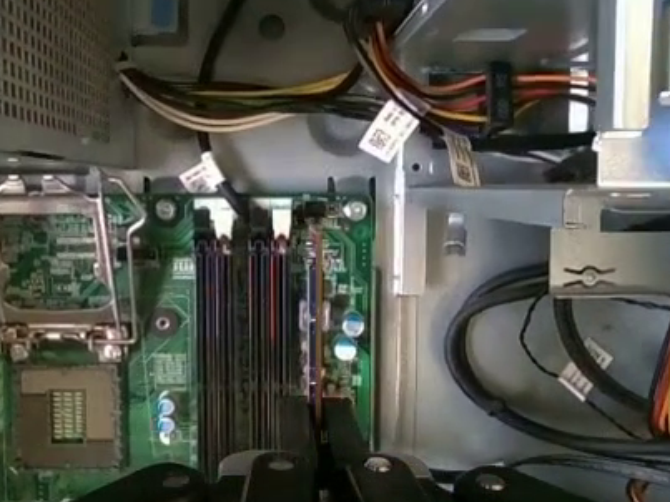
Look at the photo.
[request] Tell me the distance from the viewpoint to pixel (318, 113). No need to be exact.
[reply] About 10 in.
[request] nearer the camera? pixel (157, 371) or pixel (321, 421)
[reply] Pixel (321, 421).
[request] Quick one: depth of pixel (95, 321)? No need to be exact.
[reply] About 9 in.
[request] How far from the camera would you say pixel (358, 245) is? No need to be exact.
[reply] About 10 in.
